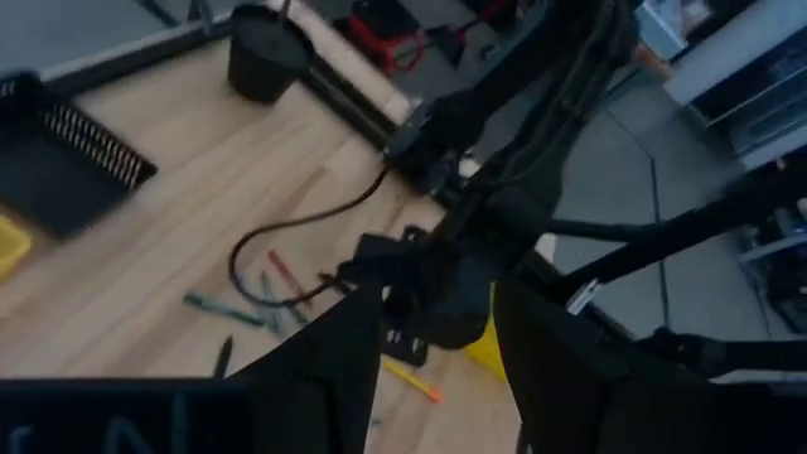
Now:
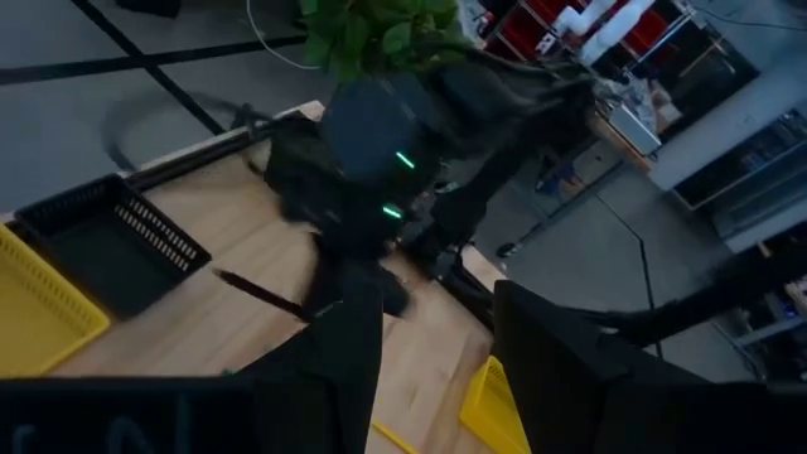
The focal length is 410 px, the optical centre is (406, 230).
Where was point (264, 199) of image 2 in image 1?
[227, 106]
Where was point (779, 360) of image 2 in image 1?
[781, 274]
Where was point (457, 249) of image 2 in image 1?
[451, 160]
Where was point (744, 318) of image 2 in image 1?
[751, 234]
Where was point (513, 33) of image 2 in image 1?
out of view
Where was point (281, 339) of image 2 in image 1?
[252, 260]
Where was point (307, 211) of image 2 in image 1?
moved
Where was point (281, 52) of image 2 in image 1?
out of view
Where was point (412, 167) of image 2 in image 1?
moved
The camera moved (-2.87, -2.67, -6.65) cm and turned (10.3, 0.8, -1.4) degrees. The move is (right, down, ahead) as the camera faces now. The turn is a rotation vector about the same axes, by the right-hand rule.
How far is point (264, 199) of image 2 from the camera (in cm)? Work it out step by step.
Same point in image 1: (227, 106)
Lens distortion: small
Corrected for the turn = (227, 106) rotated by (-10.3, -0.8, 1.4) degrees = (229, 178)
Disparity in x = 229 - 264 = -35 px
Pixels from centre = 229 - 406 = -177 px
Depth = (focal length * move right - pixels from centre * move ahead) / disparity = (410 * (-2.87) - (-177) * (-6.65)) / (-35) = (-1176.7 - 1177.05) / (-35) = -2353.75 / (-35) = 67.2 cm
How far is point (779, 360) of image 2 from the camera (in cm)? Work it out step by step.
Same point in image 1: (781, 274)
Lens distortion: small
Corrected for the turn = (781, 274) rotated by (-10.3, -0.8, 1.4) degrees = (783, 359)
Disparity in x = 783 - 779 = 4 px, too small to triangulate
Depth: about 423.7 cm
